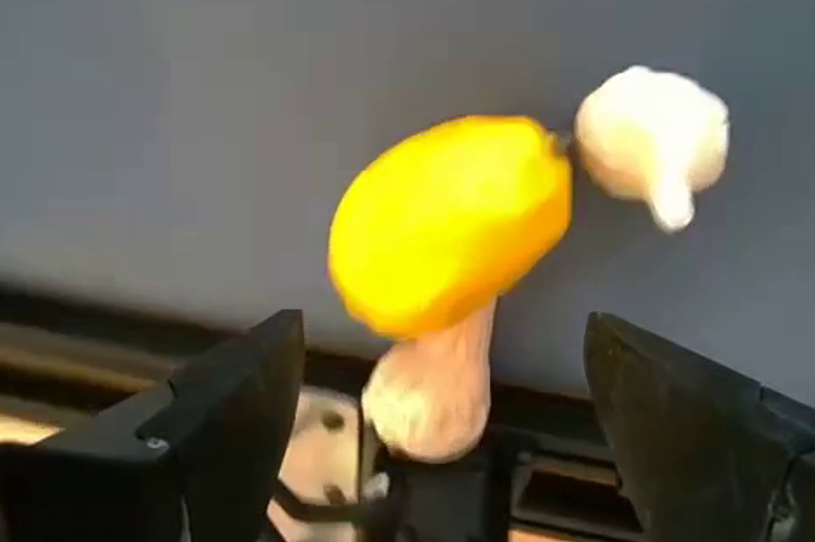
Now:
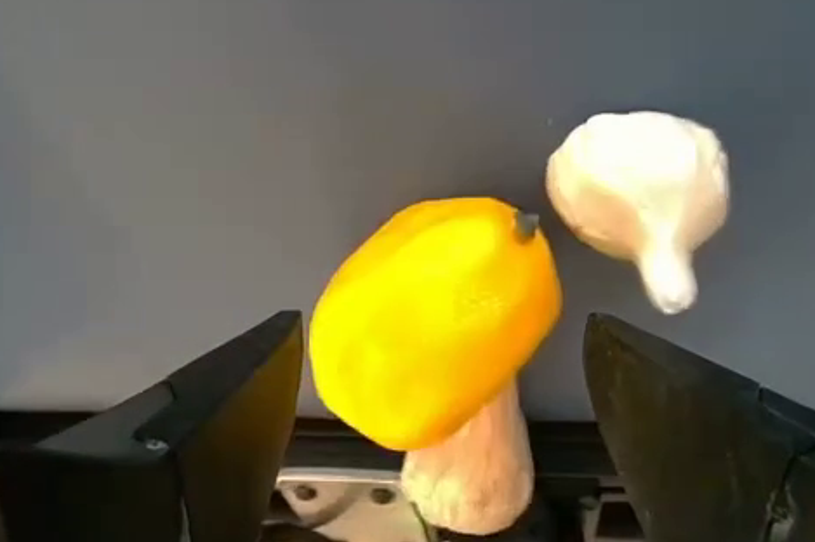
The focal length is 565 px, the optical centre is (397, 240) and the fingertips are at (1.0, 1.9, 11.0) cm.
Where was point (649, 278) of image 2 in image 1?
[656, 201]
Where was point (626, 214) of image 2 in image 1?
[644, 150]
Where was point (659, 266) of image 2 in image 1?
[667, 192]
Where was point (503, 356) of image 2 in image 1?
[514, 253]
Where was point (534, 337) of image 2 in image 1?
[543, 244]
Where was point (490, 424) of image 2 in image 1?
[466, 348]
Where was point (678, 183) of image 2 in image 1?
[692, 131]
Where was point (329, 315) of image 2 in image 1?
[360, 195]
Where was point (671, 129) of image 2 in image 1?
[692, 89]
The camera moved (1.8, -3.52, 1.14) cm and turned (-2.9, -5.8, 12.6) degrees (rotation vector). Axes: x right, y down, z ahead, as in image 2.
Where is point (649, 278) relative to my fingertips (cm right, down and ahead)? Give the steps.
In image 1: (656, 201)
Lens distortion: small
Without the rotation = (656, 201) rotated by (2.9, 5.8, -12.6) degrees = (711, 104)
Disparity in y = 104 - 278 = -174 px
Pixels from centre = 104 - 240 = -136 px
Depth = (focal length * move down - pixels from centre * move ahead) / disparity = (565 * (-3.52) - (-136) * 1.14) / (-174) = (-1988.8 - (-155.04)) / (-174) = -1833.76 / (-174) = 10.5 cm
Right of the camera = (x - centre x) * depth / focal length = (649 - 397) * 10.5 / 565 = 4.7 cm
Down from the camera = (y - centre y) * depth / focal length = (278 - 240) * 10.5 / 565 = 0.7 cm
Offset = (right, down, depth) - fingertips = (4.7, 0.7, 10.5) - (1.0, 1.9, 11.0) = (3.7, -1.2, -0.5) cm
Is that point where the fingertips would close? maybe
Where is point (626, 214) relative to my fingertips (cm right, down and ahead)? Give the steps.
In image 1: (644, 150)
Lens distortion: small
Without the rotation = (644, 150) rotated by (2.9, 5.8, -12.6) degrees = (688, 54)
Disparity in y = 54 - 214 = -160 px
Pixels from centre = 54 - 240 = -186 px
Depth = (focal length * move down - pixels from centre * move ahead) / disparity = (565 * (-3.52) - (-186) * 1.14) / (-160) = (-1988.8 - (-212.04)) / (-160) = -1776.76 / (-160) = 11.1 cm
Right of the camera = (x - centre x) * depth / focal length = (626 - 397) * 11.1 / 565 = 4.5 cm
Down from the camera = (y - centre y) * depth / focal length = (214 - 240) * 11.1 / 565 = -0.5 cm
Offset = (right, down, depth) - fingertips = (4.5, -0.5, 11.1) - (1.0, 1.9, 11.0) = (3.5, -2.4, 0.1) cm
Is that point where the fingertips would close? no
